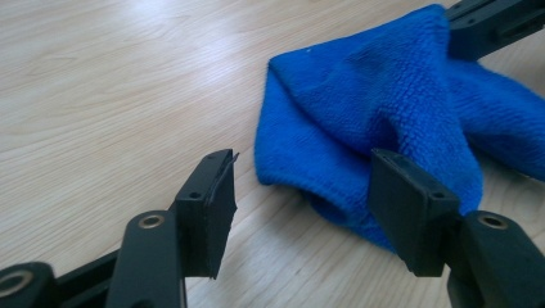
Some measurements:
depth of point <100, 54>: 8 inches.
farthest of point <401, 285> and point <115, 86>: Point <115, 86>.
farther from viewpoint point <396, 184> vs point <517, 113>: Point <517, 113>.
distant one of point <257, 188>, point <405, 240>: Point <257, 188>.
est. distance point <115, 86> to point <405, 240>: 8 inches.
